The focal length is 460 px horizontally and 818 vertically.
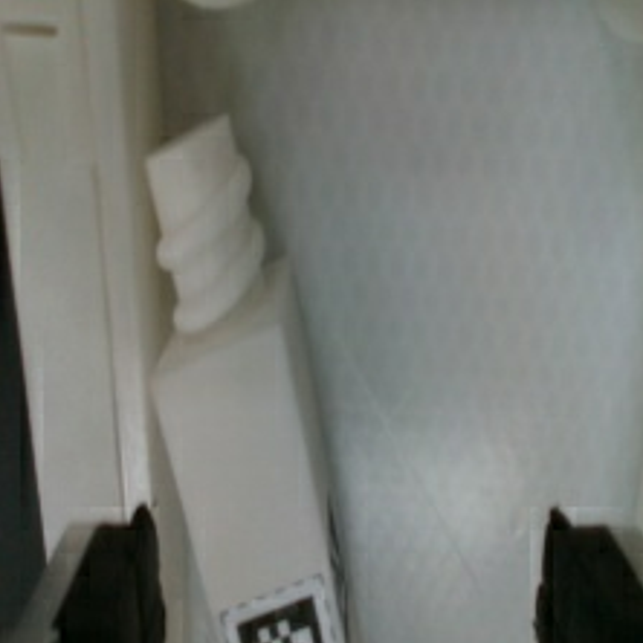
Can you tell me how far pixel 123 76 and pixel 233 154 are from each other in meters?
0.03

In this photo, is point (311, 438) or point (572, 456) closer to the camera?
point (311, 438)

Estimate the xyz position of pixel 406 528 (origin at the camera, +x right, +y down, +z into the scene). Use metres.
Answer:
(0.027, 0.037, 0.144)

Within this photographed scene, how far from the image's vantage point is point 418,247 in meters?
0.13

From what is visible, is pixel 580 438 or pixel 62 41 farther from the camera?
pixel 580 438

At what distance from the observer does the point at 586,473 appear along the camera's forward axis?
0.14 metres

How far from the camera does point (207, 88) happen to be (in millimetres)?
119

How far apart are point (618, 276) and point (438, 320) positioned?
0.05m

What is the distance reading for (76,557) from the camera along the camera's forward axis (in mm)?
73

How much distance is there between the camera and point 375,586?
149 millimetres

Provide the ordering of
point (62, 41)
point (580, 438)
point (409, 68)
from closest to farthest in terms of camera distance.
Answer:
point (62, 41)
point (409, 68)
point (580, 438)

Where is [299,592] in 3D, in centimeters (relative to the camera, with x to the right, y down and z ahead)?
(-0.5, 3.7, 11.1)

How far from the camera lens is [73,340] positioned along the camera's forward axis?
0.11 meters

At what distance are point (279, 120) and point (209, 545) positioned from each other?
0.06 metres

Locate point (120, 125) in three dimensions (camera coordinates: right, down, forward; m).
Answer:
(-0.043, -0.024, 0.099)

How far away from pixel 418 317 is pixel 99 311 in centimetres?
8.3

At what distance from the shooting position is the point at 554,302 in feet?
0.42

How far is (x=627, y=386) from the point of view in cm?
13.5

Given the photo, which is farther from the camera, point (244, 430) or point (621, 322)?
point (621, 322)

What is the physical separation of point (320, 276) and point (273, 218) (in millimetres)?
16

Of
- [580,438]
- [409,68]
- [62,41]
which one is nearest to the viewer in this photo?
[62,41]

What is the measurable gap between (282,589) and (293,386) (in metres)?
0.03

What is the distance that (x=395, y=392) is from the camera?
0.445ft
